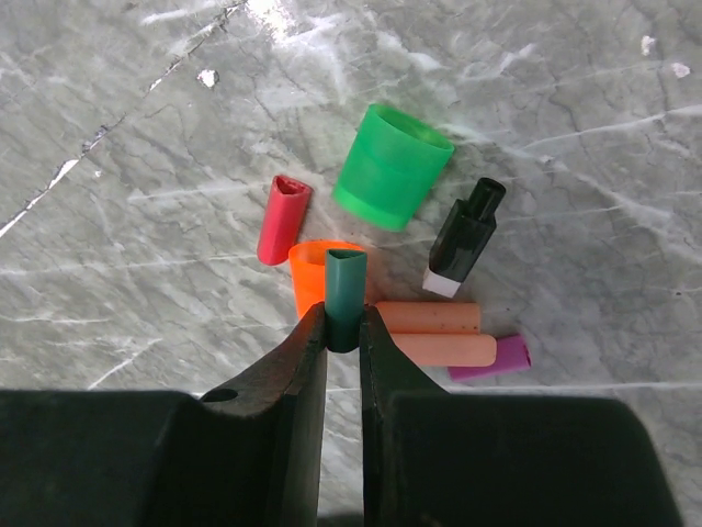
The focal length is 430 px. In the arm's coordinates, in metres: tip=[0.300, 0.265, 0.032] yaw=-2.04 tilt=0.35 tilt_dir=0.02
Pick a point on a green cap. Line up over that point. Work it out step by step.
Green cap: pixel (398, 154)
Spot straight below the gripper: (343, 314)
Offset right in the image: about 0.015 m
Offset up in the image: about 0.056 m
Image right, in the arm's axes = (cos(yaw), sin(yaw)) = (cos(-2.04), sin(-2.04)) = (-0.452, -0.892)
Image up, in the arm's axes = (-sin(yaw), cos(yaw)) = (0.892, -0.452)
Move = offset right * image right + offset up * image up = 0.015 * (-0.452, -0.892) + 0.056 * (0.892, -0.452) = (0.043, -0.039) m
New position = tip + move = (0.300, 0.265) + (0.043, -0.039) = (0.343, 0.226) m
Distance to move = sqrt(0.043^2 + (-0.039)^2) = 0.058 m
Lined up to begin with (within 0.02 m)? 0.058 >= 0.02, so no
